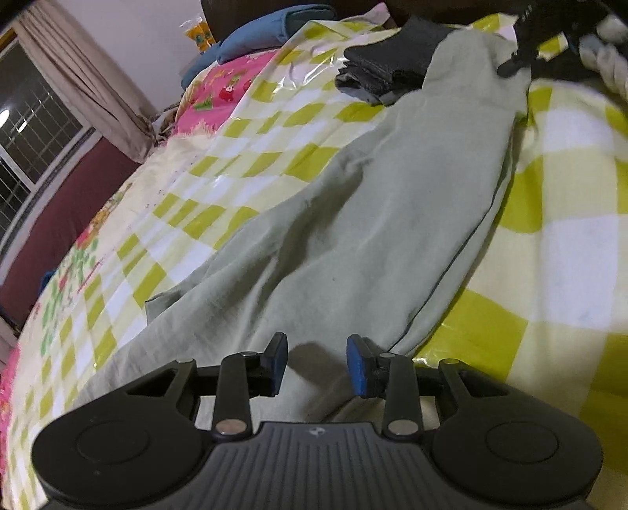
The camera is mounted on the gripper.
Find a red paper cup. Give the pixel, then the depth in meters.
not in the image
